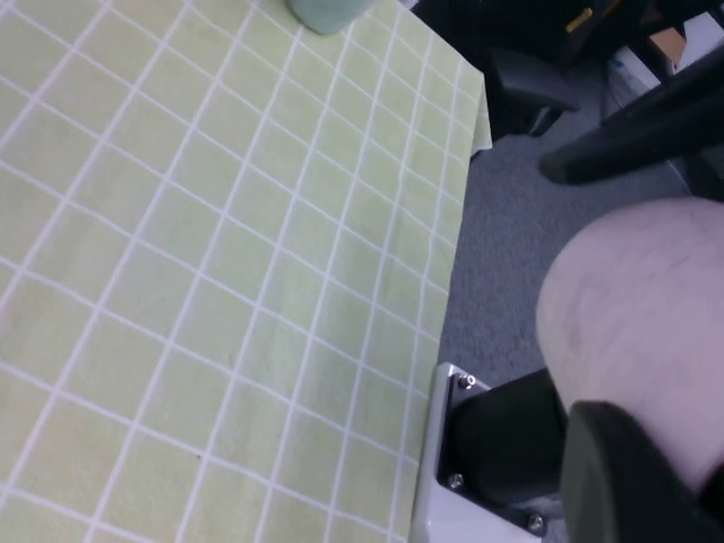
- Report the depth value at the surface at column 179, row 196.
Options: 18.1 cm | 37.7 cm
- 37.7 cm
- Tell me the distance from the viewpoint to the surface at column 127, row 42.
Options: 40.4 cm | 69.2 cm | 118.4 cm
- 40.4 cm
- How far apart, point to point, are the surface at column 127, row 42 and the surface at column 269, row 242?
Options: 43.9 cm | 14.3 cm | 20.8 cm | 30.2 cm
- 14.3 cm
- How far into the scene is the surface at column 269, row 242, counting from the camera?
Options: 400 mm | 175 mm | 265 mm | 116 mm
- 400 mm
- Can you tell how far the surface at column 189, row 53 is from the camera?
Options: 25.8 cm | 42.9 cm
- 42.9 cm
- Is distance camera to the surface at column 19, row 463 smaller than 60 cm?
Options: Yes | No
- Yes
